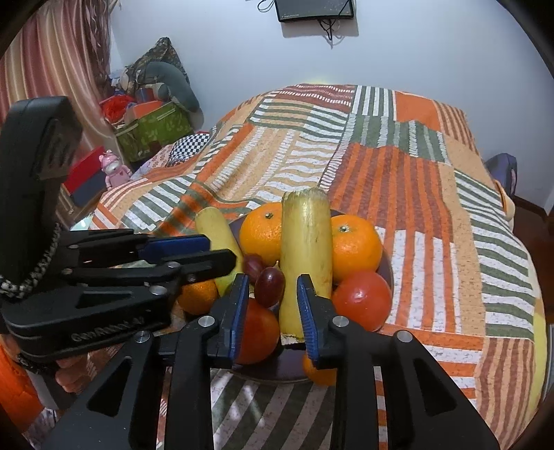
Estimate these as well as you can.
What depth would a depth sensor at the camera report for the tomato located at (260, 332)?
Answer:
122 millimeters
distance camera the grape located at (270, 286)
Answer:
133 millimeters
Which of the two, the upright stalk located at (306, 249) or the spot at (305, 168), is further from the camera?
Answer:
The spot at (305, 168)
